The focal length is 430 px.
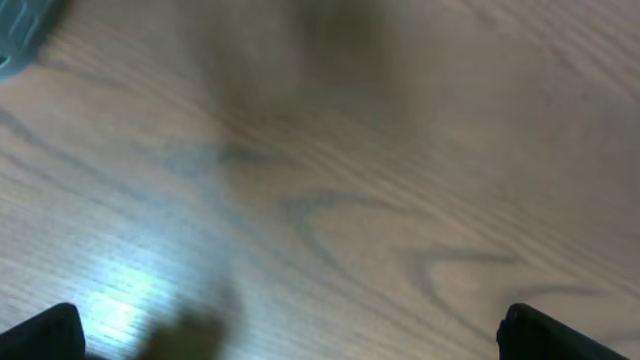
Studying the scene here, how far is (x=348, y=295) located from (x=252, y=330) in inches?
3.17

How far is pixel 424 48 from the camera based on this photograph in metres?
0.373

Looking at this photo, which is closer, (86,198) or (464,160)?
(86,198)

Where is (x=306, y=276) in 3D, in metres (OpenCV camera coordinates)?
(-0.012, 0.077, 0.343)

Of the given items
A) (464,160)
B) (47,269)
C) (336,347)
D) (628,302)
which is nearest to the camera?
(47,269)

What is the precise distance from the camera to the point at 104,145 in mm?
309

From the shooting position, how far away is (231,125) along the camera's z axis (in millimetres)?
332

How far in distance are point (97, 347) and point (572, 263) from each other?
40.3 centimetres

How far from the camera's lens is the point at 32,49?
28.2cm

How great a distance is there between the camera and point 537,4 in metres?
0.402

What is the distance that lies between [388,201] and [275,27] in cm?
16.8

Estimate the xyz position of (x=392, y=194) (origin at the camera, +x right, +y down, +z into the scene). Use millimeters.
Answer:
(59, 12, 362)

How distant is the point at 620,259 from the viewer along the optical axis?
0.414 meters

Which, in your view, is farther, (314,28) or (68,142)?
(314,28)

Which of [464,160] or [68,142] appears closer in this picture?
[68,142]

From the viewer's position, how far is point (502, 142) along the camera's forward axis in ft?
1.274

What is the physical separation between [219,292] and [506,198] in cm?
25.6

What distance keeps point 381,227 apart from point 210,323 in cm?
15.5

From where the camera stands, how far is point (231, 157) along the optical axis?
331 millimetres

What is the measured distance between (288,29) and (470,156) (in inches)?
7.36

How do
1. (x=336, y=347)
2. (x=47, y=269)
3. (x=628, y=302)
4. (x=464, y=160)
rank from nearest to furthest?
(x=47, y=269) → (x=336, y=347) → (x=464, y=160) → (x=628, y=302)

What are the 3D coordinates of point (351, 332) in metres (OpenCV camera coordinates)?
(0.024, 0.123, 0.350)

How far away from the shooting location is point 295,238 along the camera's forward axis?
0.341 m
